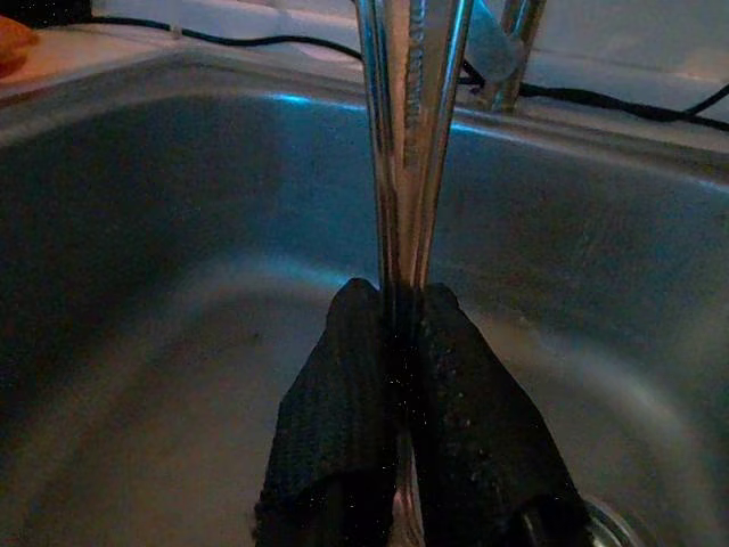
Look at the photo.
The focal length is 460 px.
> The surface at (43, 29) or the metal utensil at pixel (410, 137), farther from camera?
The surface at (43, 29) lies farther out.
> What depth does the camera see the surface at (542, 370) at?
Estimated at 35.0 cm.
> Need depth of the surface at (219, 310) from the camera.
Somewhere near 36.1 cm.
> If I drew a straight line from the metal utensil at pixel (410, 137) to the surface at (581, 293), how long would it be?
Looks like 30.0 cm.
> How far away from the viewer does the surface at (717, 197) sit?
Approximately 27.4 cm.
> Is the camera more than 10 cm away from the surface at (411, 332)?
No
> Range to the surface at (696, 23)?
I'd estimate 32.0 cm.
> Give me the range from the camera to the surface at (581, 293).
The surface at (581, 293) sits about 33.2 cm away.
